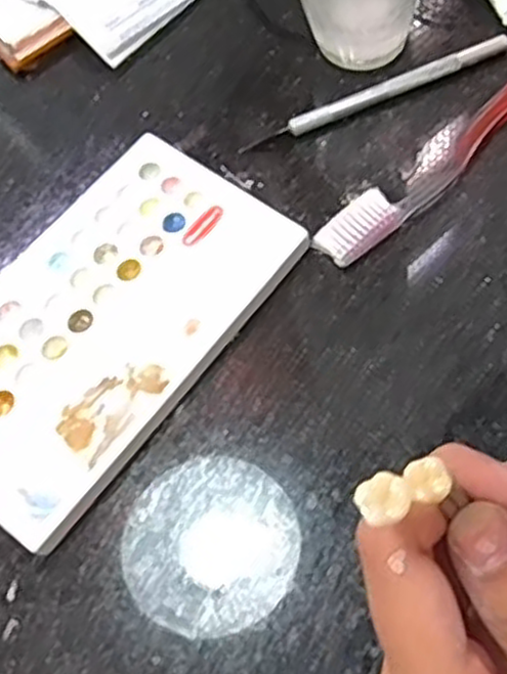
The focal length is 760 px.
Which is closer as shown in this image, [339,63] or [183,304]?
[183,304]

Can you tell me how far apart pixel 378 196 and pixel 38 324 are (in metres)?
0.148

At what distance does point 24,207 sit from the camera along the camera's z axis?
0.360 m

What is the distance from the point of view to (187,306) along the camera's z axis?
0.314m

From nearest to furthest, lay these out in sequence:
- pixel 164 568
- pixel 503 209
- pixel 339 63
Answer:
pixel 164 568 → pixel 503 209 → pixel 339 63

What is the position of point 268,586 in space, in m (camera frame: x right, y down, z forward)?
(0.007, 0.085, 0.279)

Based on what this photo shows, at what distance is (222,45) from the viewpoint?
0.379m

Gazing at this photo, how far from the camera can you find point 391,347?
304 mm

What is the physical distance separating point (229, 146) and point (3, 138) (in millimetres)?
108

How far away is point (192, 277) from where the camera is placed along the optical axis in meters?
0.319

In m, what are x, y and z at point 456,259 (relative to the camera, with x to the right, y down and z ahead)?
(0.086, -0.033, 0.313)

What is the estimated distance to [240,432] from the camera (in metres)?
0.302

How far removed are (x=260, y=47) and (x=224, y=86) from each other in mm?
30

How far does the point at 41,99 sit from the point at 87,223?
0.086 meters

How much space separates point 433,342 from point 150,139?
15.8 cm

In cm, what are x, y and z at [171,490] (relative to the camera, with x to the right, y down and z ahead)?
(-2.8, 5.5, 29.8)

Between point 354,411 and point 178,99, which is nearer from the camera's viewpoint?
point 354,411

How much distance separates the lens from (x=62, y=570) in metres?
0.295

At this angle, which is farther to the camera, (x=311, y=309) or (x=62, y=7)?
(x=62, y=7)

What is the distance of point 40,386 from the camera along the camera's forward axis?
0.313 m

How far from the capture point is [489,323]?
0.299 m

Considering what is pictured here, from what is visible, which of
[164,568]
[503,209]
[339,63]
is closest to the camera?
[164,568]

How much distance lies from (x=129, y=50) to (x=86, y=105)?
3.9cm
